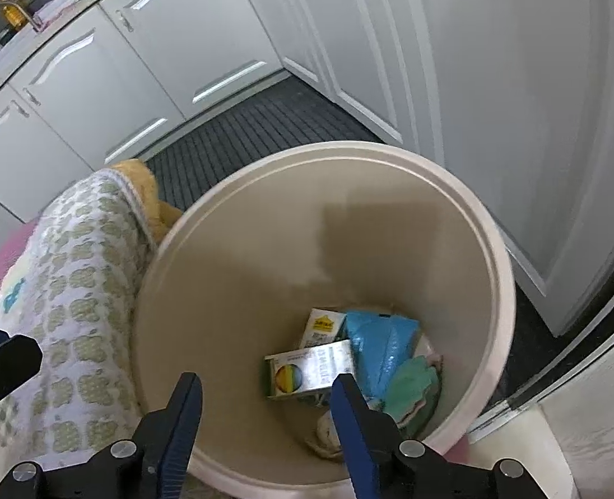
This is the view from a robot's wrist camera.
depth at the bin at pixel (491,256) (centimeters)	19
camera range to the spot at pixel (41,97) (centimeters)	96
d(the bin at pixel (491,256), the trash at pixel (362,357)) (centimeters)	24
